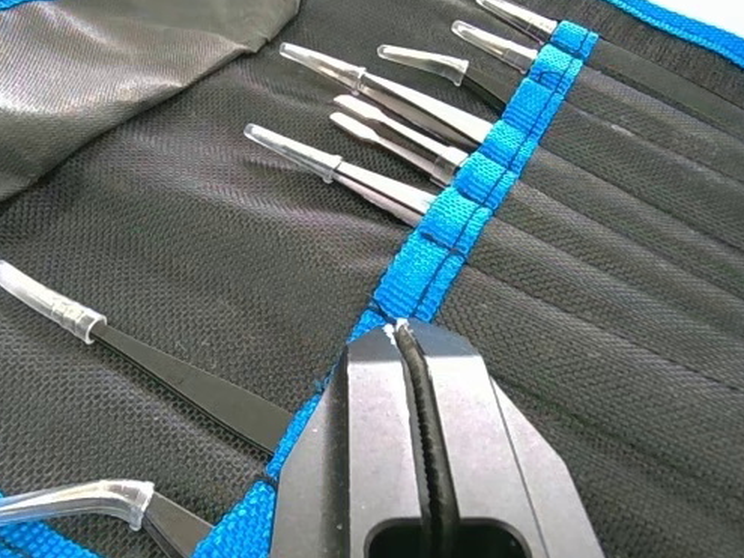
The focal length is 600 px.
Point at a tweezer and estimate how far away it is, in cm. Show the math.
Location: (457, 71)
Endpoints: (397, 46), (507, 97)
Apparent span = √((507 - 397)² + (97 - 46)²) = 121 px
Actual span ≈ 3.8 cm
Depth = focal length × actual span / apparent span = 600 × 3.8 / 121 = 18.8 cm
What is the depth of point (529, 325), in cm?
12.2
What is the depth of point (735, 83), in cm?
20.7
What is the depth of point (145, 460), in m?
0.102
